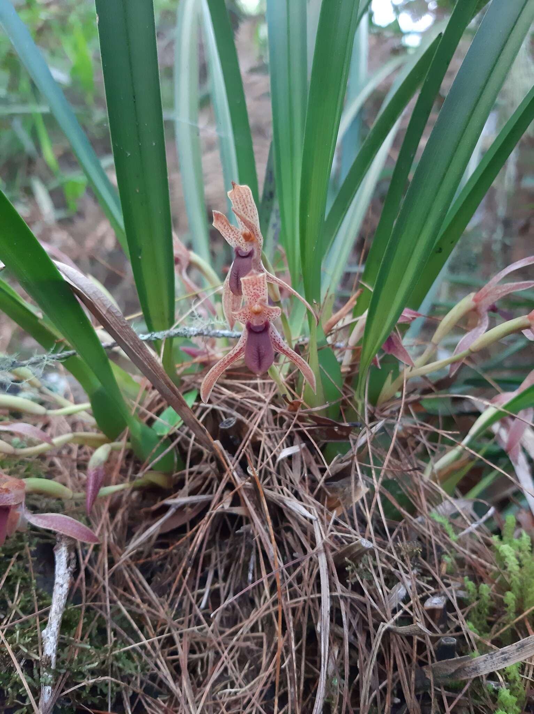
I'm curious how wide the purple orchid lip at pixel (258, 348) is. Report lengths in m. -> 0.011 meters.
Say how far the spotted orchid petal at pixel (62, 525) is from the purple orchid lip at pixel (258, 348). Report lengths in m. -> 0.112 meters.
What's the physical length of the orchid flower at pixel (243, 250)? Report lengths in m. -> 0.057 meters.
